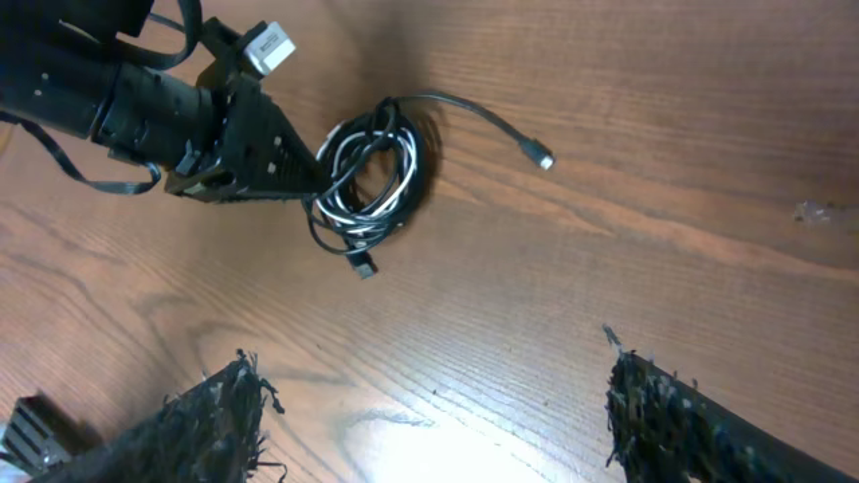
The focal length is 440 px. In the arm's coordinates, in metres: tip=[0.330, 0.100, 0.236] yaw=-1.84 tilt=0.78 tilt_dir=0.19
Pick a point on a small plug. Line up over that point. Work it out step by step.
Small plug: pixel (538, 153)
Spot straight below the gripper: (564, 365)
Error right in the picture ≈ -0.008 m
Error up in the picture ≈ 0.164 m
Picture right, in the arm's axes = (cos(yaw), sin(yaw)) = (cos(-1.84), sin(-1.84)) = (-0.266, -0.964)
Picture up, in the arm's axes = (-sin(yaw), cos(yaw)) = (0.964, -0.266)
Move = error right × picture right + error up × picture up = -0.008 × (-0.266, -0.964) + 0.164 × (0.964, -0.266) = (0.160, -0.036) m
Target = tip + move = (0.330, 0.100) + (0.160, -0.036) = (0.490, 0.064) m
Distance to move = √(0.160² + (-0.036)²) = 0.164 m
Lined up to begin with (within 0.02 m)? 0.164 ≥ 0.02, so no
